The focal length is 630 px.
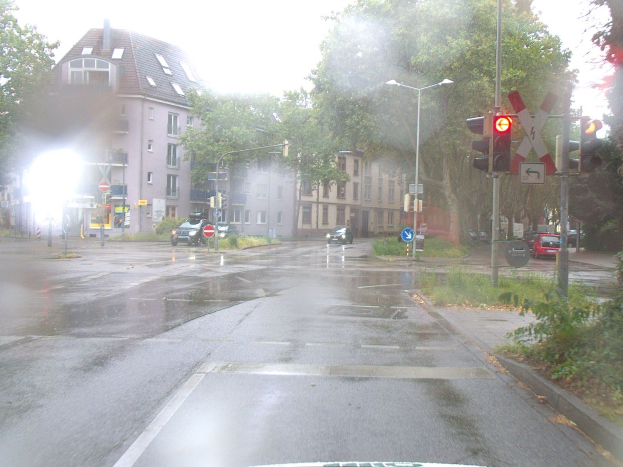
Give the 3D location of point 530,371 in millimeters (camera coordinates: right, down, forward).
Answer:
(2191, 1320, 6208)

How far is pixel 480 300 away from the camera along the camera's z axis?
12.1 m

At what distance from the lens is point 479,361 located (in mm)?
6980

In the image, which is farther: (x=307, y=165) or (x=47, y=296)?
(x=307, y=165)

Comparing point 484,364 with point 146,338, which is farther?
point 146,338

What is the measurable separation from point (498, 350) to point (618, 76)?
10.9ft

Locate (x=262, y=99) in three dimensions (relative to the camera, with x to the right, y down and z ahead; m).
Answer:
(-4.54, -11.79, 58.20)

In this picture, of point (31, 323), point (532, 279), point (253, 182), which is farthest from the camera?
point (253, 182)

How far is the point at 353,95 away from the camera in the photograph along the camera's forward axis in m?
36.5

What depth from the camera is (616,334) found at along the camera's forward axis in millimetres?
5722

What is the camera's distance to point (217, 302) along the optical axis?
108 ft

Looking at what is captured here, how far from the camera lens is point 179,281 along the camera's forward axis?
32440 millimetres

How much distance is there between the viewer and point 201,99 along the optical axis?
57290mm

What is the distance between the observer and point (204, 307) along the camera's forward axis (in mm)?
32625

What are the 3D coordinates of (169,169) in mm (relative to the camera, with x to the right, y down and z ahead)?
(-13202, -5638, 58978)

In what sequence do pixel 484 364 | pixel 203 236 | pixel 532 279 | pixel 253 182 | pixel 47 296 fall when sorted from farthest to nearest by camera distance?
1. pixel 253 182
2. pixel 203 236
3. pixel 532 279
4. pixel 47 296
5. pixel 484 364

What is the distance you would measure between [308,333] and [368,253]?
92.2 ft

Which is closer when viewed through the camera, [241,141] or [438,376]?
[438,376]

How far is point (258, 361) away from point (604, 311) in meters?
3.65

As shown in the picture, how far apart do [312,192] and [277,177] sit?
7324mm

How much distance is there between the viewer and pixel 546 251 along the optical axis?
36.9 meters

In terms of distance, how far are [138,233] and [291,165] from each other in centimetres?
2371

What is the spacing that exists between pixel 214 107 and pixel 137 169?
9.11m
